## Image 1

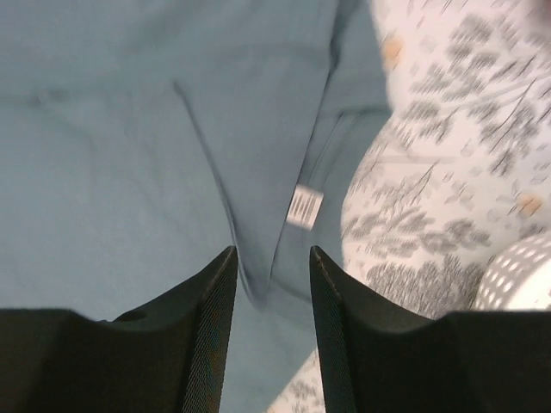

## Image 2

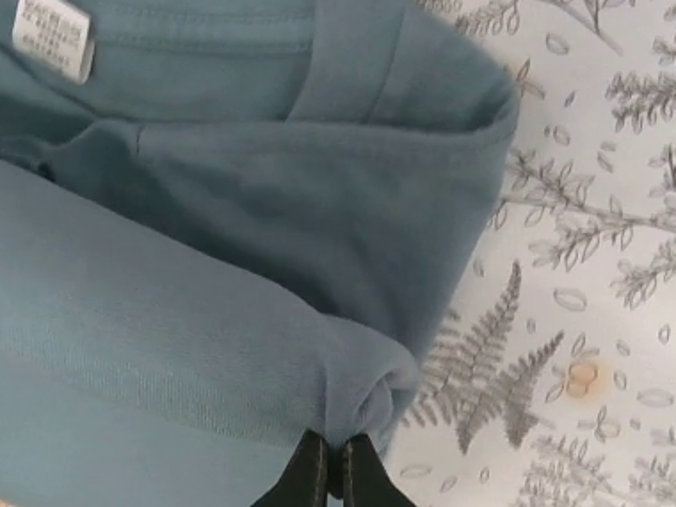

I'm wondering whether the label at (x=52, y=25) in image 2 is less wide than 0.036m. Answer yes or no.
Yes.
